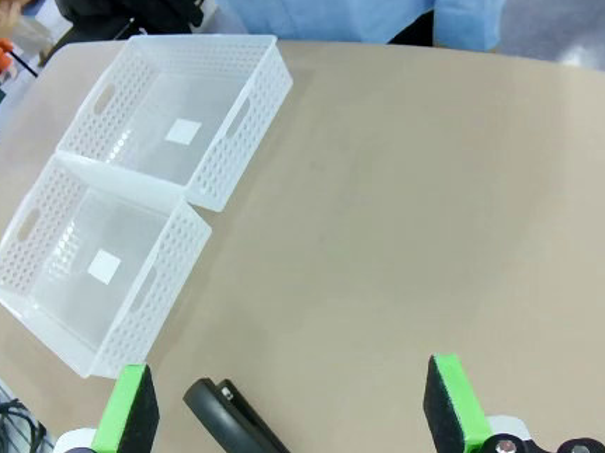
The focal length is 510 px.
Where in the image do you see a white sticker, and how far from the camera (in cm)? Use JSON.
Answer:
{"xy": [180, 132], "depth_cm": 66.6}

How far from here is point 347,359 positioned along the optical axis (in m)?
0.44

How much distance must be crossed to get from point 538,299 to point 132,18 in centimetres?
224.1

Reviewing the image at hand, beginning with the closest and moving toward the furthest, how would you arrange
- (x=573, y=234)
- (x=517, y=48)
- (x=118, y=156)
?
(x=573, y=234) < (x=118, y=156) < (x=517, y=48)

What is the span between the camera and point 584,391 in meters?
0.34

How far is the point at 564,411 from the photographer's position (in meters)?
0.34

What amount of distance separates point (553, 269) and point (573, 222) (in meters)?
0.05

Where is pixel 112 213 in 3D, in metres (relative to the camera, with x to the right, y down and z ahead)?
(-0.254, -0.017, 0.652)

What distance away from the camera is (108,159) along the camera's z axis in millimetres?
710

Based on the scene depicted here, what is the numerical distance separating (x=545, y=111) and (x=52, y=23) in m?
3.73

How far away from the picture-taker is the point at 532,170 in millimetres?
439

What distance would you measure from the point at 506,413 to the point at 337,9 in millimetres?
484

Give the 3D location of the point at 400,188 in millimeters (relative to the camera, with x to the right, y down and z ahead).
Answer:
(96, -37, 489)

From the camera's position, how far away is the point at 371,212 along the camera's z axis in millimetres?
491

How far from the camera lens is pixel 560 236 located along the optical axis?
1.319 ft

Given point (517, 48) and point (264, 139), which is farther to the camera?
point (517, 48)

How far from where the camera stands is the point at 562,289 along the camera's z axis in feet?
1.25

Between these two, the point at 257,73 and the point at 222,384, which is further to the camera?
the point at 257,73
